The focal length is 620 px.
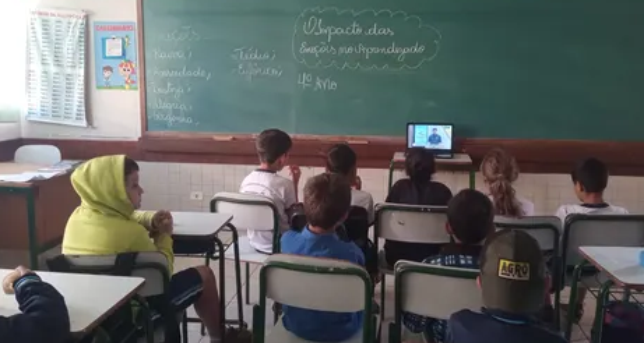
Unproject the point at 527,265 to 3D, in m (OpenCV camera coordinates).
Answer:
(0.51, 0.23, 1.55)

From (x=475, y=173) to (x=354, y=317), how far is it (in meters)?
2.53

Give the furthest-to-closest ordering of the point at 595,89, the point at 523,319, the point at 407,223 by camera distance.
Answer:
the point at 595,89, the point at 407,223, the point at 523,319

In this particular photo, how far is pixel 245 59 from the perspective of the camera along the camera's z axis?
15.4ft

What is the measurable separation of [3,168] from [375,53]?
2746 millimetres

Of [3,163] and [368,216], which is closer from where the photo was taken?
[368,216]

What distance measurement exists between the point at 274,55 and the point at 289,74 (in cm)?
19

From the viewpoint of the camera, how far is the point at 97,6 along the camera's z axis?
4794 millimetres

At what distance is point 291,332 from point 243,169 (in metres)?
2.69

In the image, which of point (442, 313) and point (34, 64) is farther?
point (34, 64)

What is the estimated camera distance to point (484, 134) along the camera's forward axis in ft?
14.8

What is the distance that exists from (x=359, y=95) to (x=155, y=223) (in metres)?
2.44

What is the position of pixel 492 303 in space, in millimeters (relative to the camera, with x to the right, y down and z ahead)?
(434, 335, 1584)

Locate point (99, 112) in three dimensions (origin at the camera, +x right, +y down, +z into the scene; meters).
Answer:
(-1.78, -0.48, 4.94)

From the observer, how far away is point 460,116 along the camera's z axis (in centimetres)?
451

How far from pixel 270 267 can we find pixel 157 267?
0.41 m

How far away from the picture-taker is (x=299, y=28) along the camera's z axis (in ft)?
15.0

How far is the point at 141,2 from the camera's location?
4713 mm

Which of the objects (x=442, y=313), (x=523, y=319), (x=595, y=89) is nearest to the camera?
(x=523, y=319)

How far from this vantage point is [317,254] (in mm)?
2232

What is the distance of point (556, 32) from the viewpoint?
431 centimetres

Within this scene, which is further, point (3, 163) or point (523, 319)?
point (3, 163)

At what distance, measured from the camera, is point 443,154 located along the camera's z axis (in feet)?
14.3
